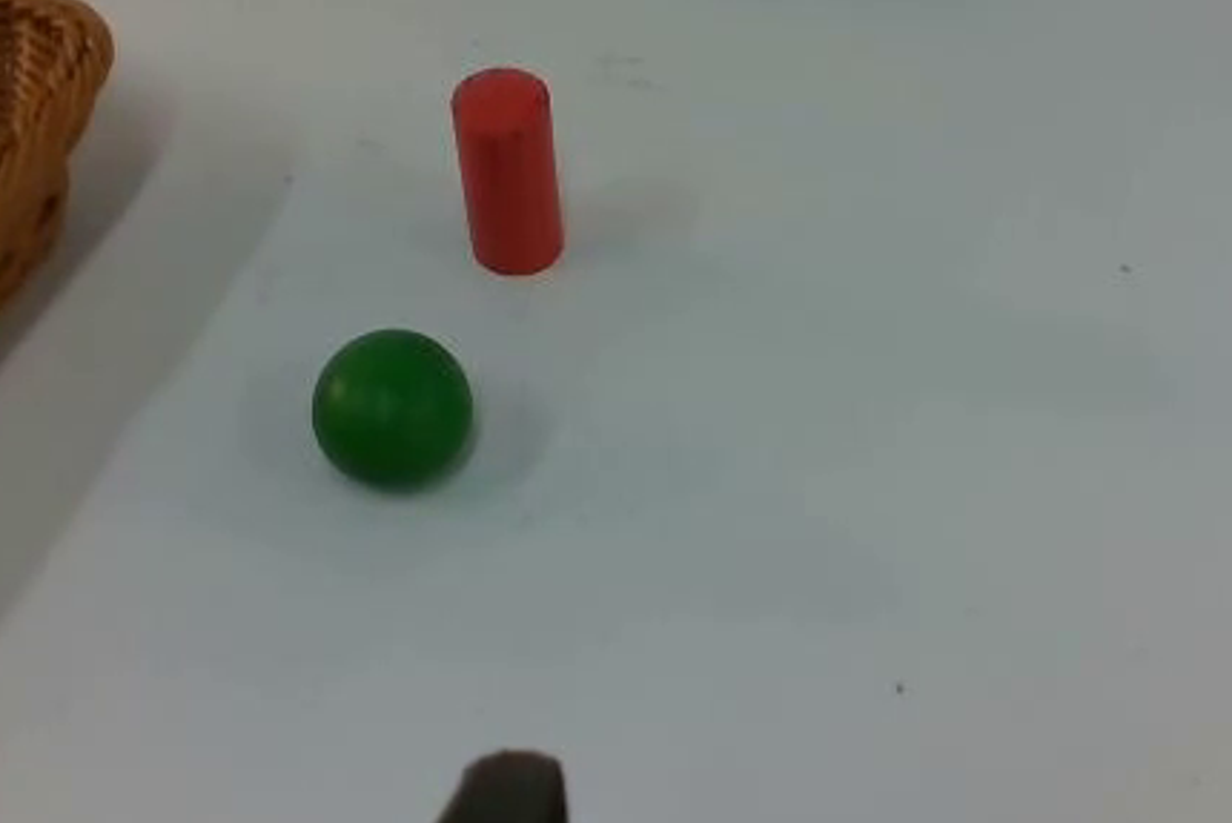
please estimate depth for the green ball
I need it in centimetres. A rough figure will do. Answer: 47
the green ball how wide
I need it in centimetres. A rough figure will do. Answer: 4
